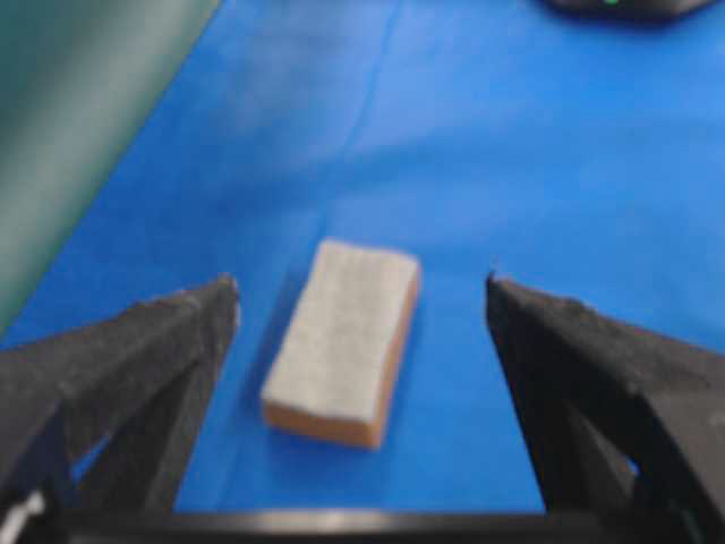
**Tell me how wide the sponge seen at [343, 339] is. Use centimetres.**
Somewhere near 6 centimetres.

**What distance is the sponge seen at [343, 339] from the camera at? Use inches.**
Roughly 13 inches from the viewpoint.

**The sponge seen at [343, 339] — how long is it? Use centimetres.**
It comes to about 10 centimetres.

